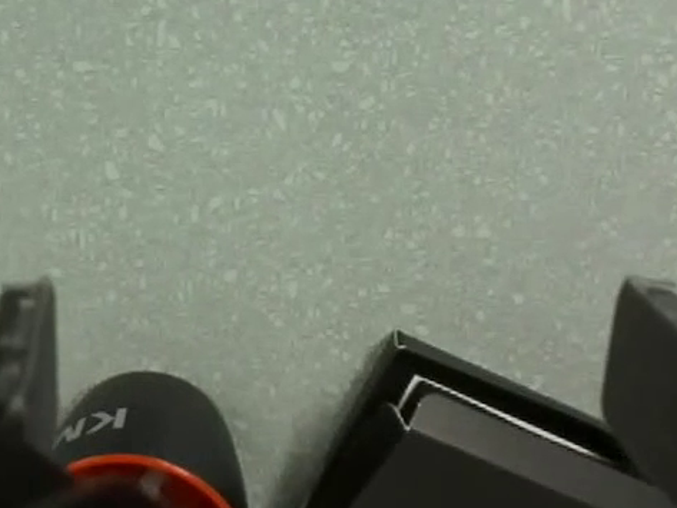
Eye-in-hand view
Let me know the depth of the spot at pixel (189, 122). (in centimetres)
41.5cm

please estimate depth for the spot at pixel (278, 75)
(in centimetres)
41.1cm

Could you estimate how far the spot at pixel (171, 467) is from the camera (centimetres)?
36.8cm

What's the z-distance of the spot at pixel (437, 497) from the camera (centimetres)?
41.2cm

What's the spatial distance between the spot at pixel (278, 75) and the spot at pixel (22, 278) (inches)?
5.5in

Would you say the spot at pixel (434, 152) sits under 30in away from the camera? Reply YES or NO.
YES

